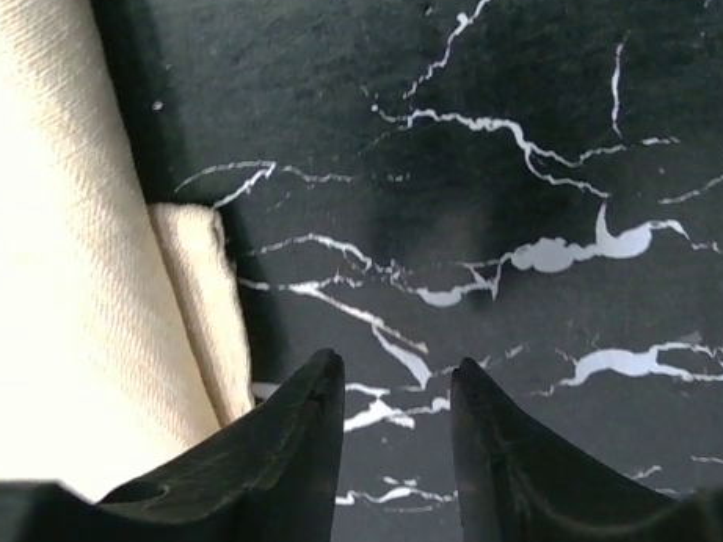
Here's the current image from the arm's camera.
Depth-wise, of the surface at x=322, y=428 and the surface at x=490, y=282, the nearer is the surface at x=322, y=428.
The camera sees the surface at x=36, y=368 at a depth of 19.9 centimetres.
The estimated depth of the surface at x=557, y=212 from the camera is 13.5 centimetres.
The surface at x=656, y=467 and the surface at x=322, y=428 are 10.7 centimetres apart.
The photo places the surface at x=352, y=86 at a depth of 13.1 centimetres.
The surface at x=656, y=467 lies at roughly 17.1 centimetres from the camera.
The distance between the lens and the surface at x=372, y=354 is 17.1 centimetres.
